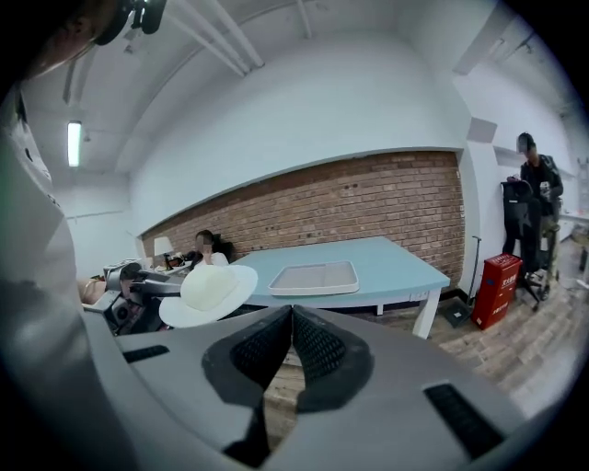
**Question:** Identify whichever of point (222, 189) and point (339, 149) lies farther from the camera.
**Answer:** Point (222, 189).

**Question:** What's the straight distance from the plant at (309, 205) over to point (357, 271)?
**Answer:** I don't see the plant anywhere in the frame.

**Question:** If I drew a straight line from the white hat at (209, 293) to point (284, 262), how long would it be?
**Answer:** About 71.9 cm.

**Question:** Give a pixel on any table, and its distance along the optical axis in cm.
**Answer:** (387, 268), 51.1 cm

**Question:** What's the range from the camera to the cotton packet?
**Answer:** I can't answer that: there isn't a cotton packet in the photo.

